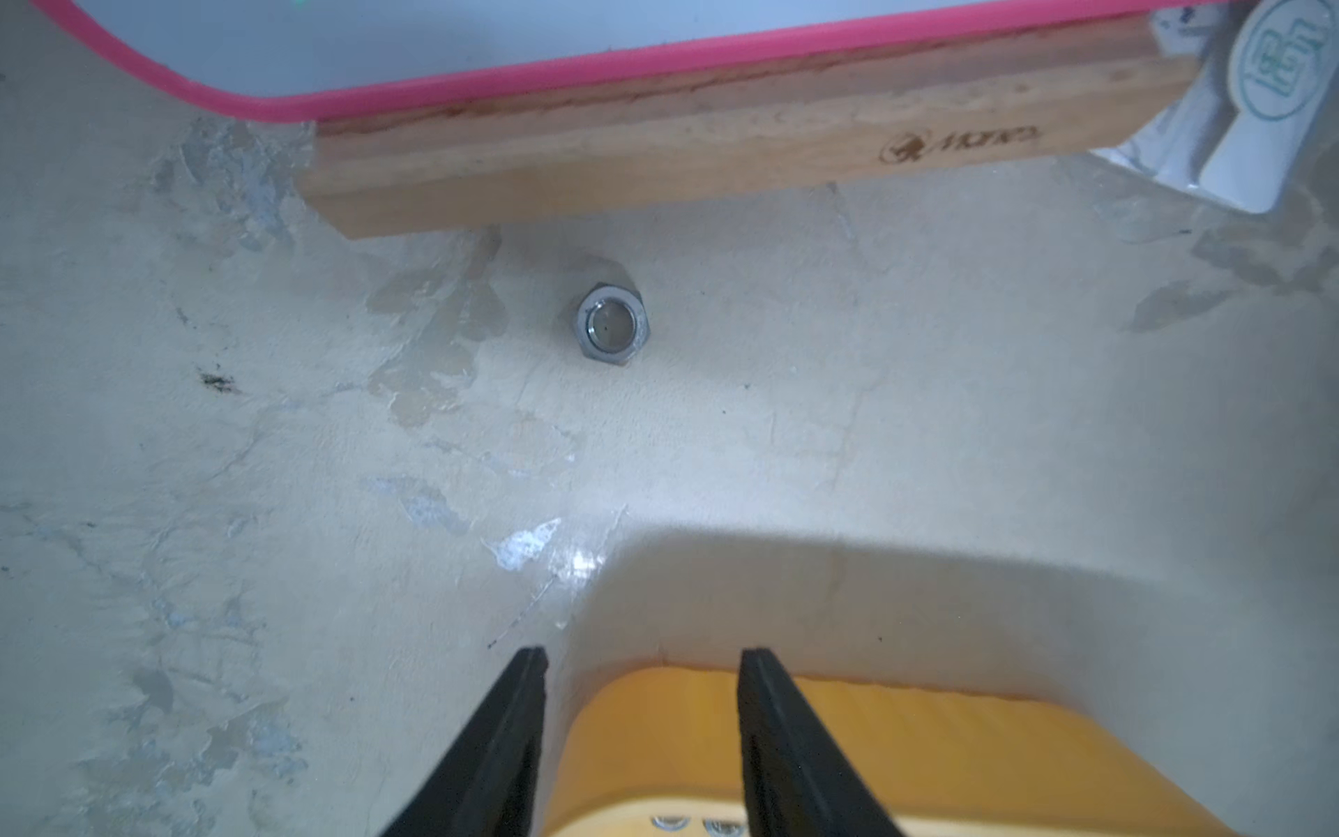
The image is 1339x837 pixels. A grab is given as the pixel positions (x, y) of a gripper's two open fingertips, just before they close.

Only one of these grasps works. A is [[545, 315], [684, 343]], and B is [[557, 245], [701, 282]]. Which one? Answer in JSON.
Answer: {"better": "A", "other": "slips"}

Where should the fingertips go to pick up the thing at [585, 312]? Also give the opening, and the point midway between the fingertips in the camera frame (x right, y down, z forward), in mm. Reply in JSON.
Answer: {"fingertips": [[595, 254], [635, 395]], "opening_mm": 46, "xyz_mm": [-12, -26, 159]}

